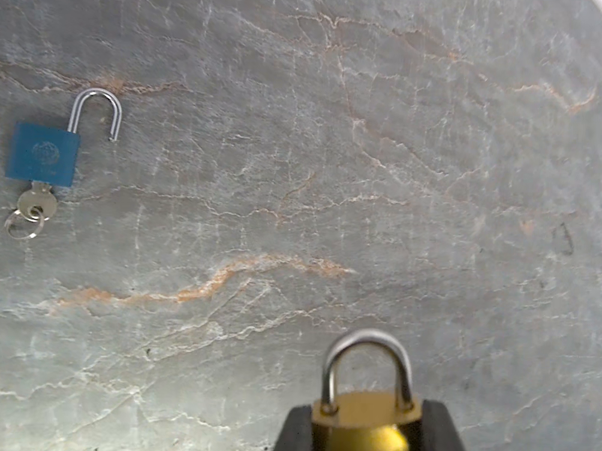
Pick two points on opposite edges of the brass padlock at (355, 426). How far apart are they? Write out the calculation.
Physical span: about 2.2 cm
Opposite edges: (312, 426), (420, 426)
Apparent span = 420 - 312 = 108 px
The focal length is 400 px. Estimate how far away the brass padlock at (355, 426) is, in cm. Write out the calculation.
Depth = focal length * physical span / apparent span = 400 * 2.2 / 108 = 8.1 cm
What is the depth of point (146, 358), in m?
0.217
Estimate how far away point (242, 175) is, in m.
0.248
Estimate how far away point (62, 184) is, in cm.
19.0
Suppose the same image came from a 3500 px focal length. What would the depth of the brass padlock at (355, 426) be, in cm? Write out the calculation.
Depth = focal length * physical span / apparent span = 3500 * 2.2 / 108 = 71.3 cm
